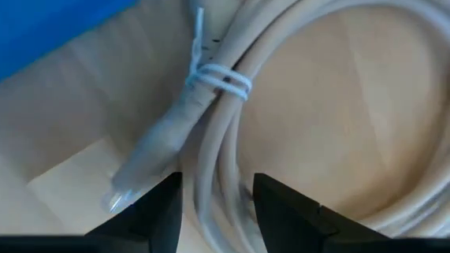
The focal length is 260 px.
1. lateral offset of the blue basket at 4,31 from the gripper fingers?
Something like 7.3 cm left.
